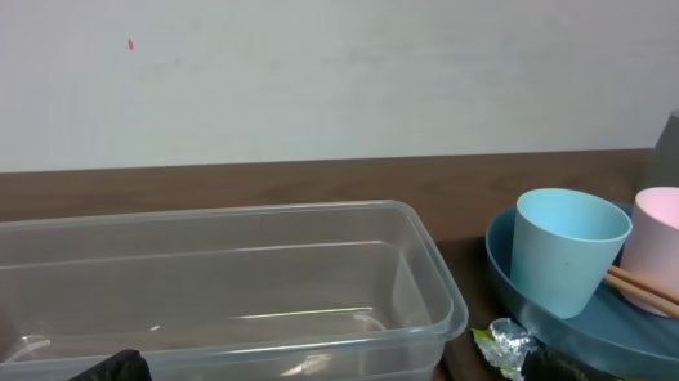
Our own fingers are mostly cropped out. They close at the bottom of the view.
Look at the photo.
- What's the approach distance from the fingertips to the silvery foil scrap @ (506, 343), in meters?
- Around 0.154 meters
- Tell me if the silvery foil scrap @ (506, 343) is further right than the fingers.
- Yes
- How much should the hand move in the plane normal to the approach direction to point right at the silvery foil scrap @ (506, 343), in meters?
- 0.120 meters to the right, then 0.130 meters down
